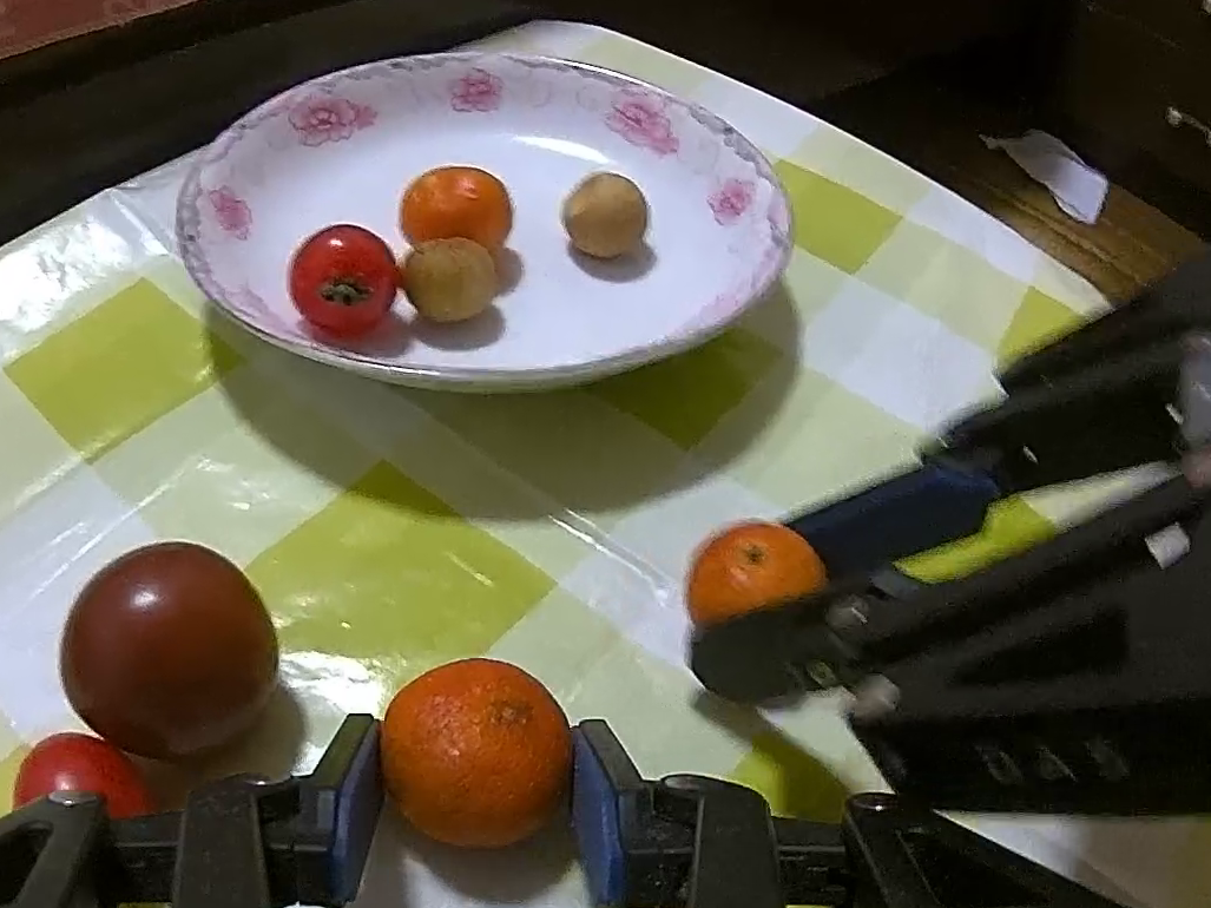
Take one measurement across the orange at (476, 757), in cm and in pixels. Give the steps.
Actual size ~ 3.2 cm
Opposite edges: (476, 658), (476, 849)
Size in pixels = 849 - 658 = 191 px
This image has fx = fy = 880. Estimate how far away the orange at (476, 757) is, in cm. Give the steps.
Depth = focal length * actual size / size in pixels = 880 * 3.2 / 191 = 14.7 cm
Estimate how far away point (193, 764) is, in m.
0.165
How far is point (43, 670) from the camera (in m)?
0.178
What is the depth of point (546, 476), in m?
0.217
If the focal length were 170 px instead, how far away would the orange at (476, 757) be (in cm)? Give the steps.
Depth = focal length * actual size / size in pixels = 170 * 3.2 / 191 = 2.8 cm
